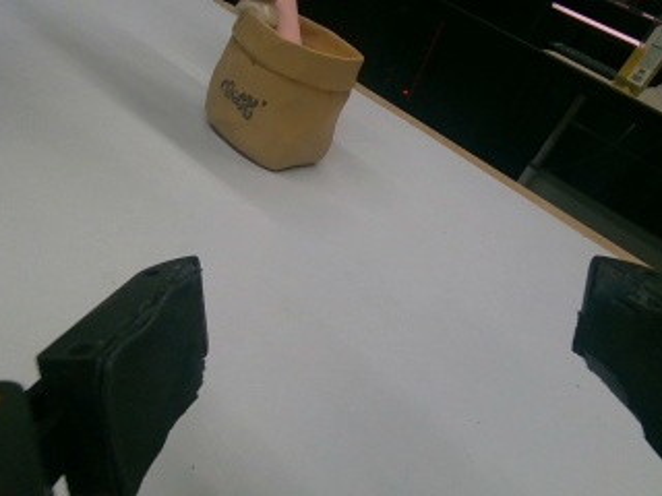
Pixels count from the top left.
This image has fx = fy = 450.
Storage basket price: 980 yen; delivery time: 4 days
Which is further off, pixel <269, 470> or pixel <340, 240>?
pixel <340, 240>

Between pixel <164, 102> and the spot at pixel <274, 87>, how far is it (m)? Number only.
0.094

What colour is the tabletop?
White or light grey

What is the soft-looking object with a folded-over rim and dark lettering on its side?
It is a small bag-like container that stands open on the table.

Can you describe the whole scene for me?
A pale tabletop fills most of the view, with a tan open-topped container standing near its far edge and something pink sticking out of it. Two dark gripper fingers reach in from the left and right sides. Beyond the table the background is mostly dark, with a yellowish item at the upper right.

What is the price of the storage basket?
980 yen

